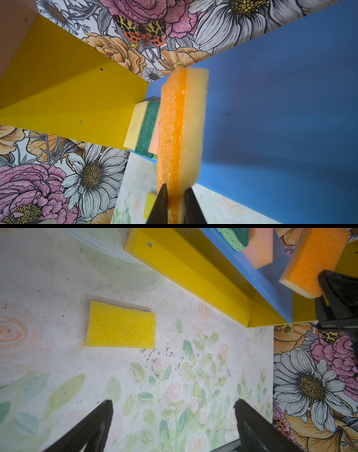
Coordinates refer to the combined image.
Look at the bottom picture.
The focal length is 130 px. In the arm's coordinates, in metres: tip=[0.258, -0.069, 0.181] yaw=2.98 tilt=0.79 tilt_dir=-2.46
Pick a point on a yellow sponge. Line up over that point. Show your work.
Yellow sponge: at (121, 325)
Spot straight below the gripper: (121, 373)
Error right in the image ≈ -0.008 m
Error up in the image ≈ 0.081 m
Image right, in the arm's axes = (cos(yaw), sin(yaw)) = (cos(2.98), sin(2.98)) = (-0.987, 0.161)
Image up, in the arm's axes = (-sin(yaw), cos(yaw)) = (-0.161, -0.987)
Move = error right * image right + error up * image up = -0.008 * (-0.987, 0.161) + 0.081 * (-0.161, -0.987) = (-0.005, -0.081) m
Target = tip + move = (0.258, -0.069) + (-0.005, -0.081) = (0.253, -0.150) m
Length of the move = sqrt((-0.005)^2 + (-0.081)^2) = 0.081 m
Already lined up (within 0.02 m)? 0.081 >= 0.02, so no
